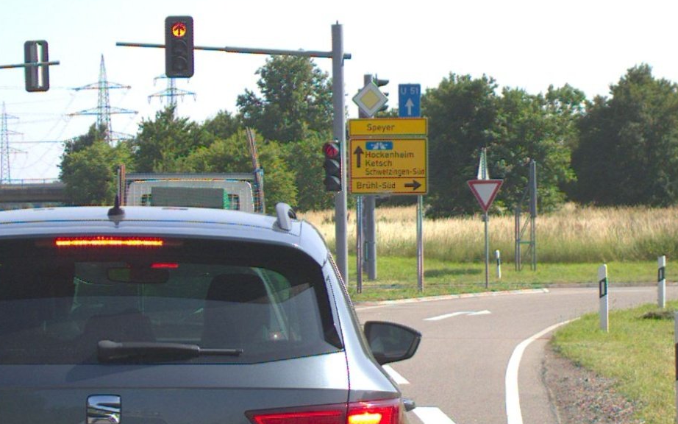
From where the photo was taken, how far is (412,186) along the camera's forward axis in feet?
183

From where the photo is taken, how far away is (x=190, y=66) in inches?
2253

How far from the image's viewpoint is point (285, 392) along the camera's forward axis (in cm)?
664

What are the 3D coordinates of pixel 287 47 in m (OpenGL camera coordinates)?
(-1.18, 3.74, -57.80)

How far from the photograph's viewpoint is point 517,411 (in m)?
21.9

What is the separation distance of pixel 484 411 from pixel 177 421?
15315 millimetres

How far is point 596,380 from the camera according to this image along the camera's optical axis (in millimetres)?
26611

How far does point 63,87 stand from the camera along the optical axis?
68.5 meters

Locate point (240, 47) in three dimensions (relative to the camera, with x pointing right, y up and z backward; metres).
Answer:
(-2.26, 3.74, -57.68)

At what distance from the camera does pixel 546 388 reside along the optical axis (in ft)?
81.2

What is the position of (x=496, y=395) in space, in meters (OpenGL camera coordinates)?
(1.48, -1.71, -23.71)

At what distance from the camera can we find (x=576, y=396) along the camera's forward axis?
24.7 metres

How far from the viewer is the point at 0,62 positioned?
67959mm
